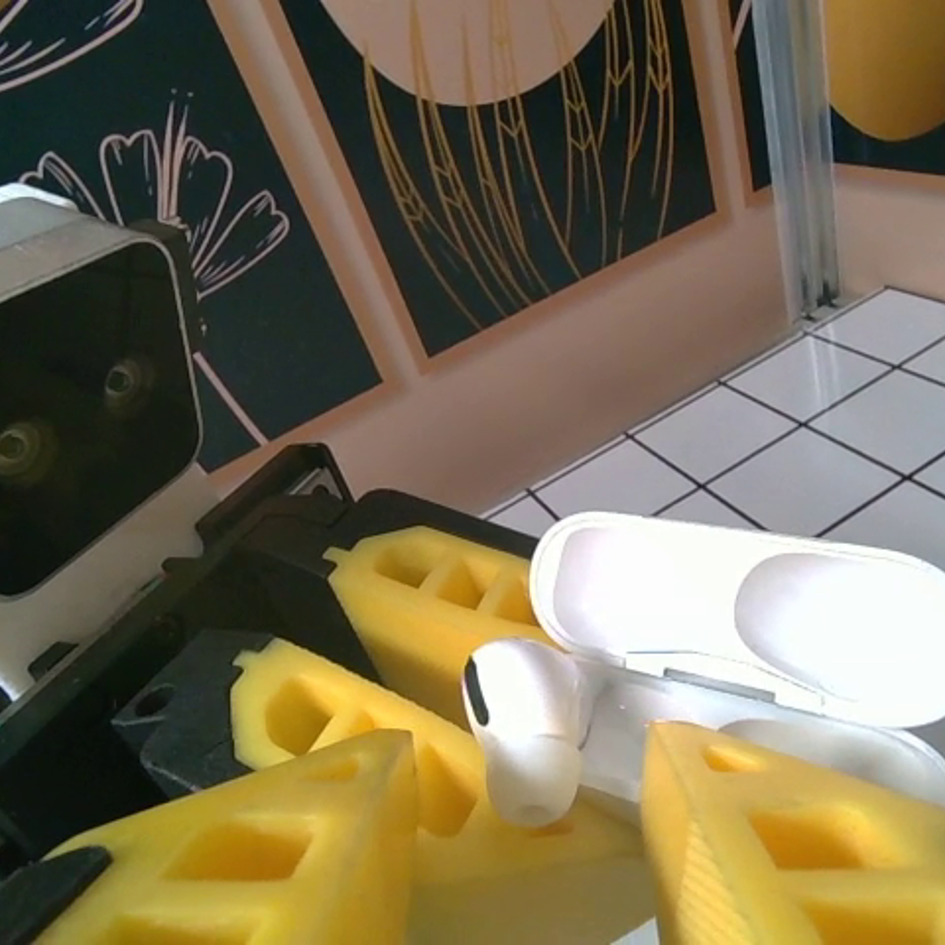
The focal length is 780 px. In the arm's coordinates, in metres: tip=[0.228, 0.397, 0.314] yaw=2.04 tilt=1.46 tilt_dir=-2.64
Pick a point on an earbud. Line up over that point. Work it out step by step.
Earbud: at (526, 735)
Going straight down, the gripper lands at: (532, 767)
Gap right in the image ≈ 0.001 m
Gap up in the image ≈ 0.000 m
Image right, in the arm's axes = (cos(yaw), sin(yaw)) = (cos(2.04), sin(2.04)) = (-0.452, 0.892)
Image up, in the arm's axes = (-sin(yaw), cos(yaw)) = (-0.892, -0.452)
Move = gap right · image right + gap up · image up = 0.001 · (-0.452, 0.892) + 0.000 · (-0.892, -0.452) = (0.000, 0.001) m
Target = tip + move = (0.228, 0.397) + (0.000, 0.001) = (0.228, 0.398) m
Distance to move = √(0.000² + 0.001²) = 0.001 m
Lined up before the move (within 0.02 m)? 0.001 < 0.02, so yes
